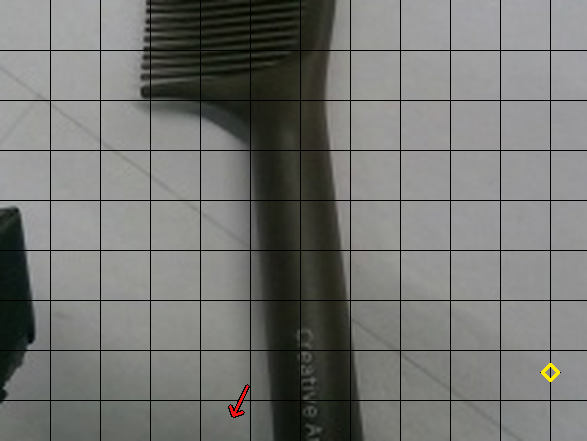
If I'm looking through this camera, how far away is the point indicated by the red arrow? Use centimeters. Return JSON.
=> {"answer_cm": 13.9}
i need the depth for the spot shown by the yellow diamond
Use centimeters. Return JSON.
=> {"answer_cm": 14.6}
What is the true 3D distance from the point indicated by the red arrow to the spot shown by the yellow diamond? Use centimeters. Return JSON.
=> {"answer_cm": 7.7}
